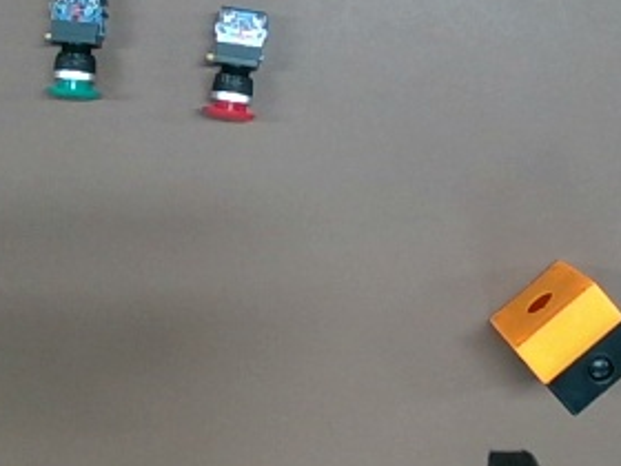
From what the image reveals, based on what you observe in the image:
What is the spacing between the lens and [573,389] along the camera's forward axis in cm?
60.5

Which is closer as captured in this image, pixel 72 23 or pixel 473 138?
pixel 72 23

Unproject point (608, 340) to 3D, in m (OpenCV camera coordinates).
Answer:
(0.203, 0.072, 0.598)

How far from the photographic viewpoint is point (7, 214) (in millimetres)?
641

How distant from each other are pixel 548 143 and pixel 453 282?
128mm

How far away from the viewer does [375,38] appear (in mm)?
627

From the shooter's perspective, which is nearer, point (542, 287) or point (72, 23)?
point (72, 23)

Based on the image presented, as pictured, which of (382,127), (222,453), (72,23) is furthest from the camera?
(222,453)

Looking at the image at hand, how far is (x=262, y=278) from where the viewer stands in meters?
0.66

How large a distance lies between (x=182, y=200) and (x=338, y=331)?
15.5 centimetres

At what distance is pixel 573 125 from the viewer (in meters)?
0.65

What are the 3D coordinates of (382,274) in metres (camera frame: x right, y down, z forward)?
(0.055, 0.030, 0.661)

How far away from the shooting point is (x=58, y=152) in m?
0.63

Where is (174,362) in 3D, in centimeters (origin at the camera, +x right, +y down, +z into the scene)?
(-10.5, 9.8, 66.9)

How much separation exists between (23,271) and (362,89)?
29.0 centimetres

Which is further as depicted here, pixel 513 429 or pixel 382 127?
pixel 513 429

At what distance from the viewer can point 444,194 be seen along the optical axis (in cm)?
65.1

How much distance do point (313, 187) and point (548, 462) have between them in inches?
11.36

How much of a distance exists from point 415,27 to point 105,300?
1.020 feet

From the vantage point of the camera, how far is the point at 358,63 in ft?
2.06

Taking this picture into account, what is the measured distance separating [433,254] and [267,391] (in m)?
0.17

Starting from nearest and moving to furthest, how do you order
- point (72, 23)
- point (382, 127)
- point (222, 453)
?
point (72, 23) → point (382, 127) → point (222, 453)

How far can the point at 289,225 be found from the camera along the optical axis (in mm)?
651
